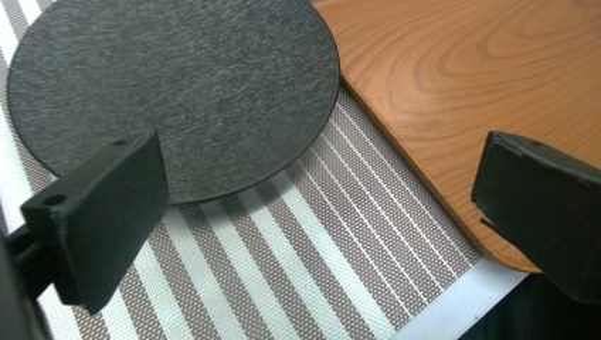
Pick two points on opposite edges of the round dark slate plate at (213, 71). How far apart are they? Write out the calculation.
Physical span ≈ 19.4 cm
Opposite edges: (9, 101), (333, 101)
Span in pixels = 333 - 9 = 324 px
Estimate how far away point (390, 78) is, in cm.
23.8
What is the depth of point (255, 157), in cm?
18.2
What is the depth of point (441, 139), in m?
0.22
